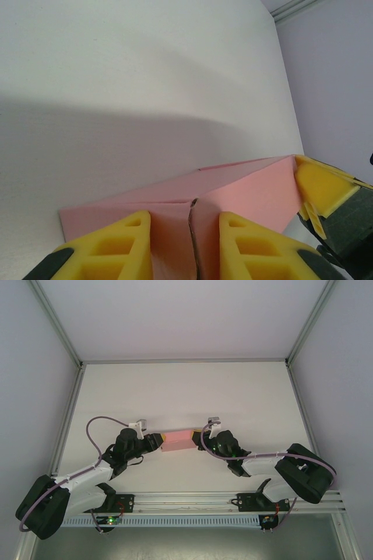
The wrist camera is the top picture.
Test item: indicate whether the box at (245, 187) is located left or right of the gripper.

right

How far does the TCP still need to travel forward to reach the level of the box at (245, 187)? (in inches)

about 1.3 inches

